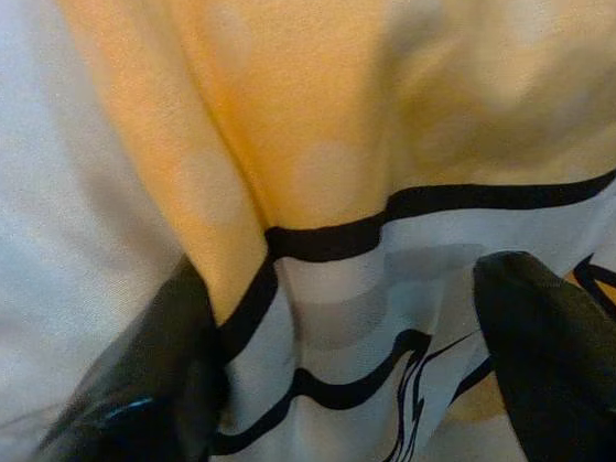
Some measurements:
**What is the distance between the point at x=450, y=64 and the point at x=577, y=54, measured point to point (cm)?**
3.1 cm

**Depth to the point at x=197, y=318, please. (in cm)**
7.2 cm

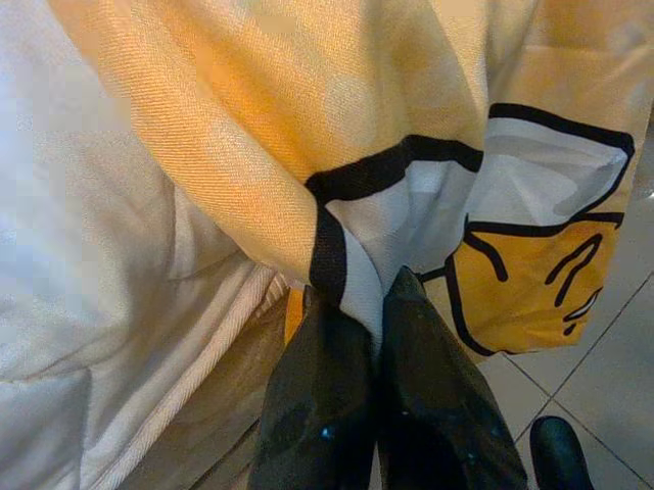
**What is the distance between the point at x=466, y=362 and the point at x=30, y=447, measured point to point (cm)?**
11.8 cm

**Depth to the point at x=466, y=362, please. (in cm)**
6.6 cm

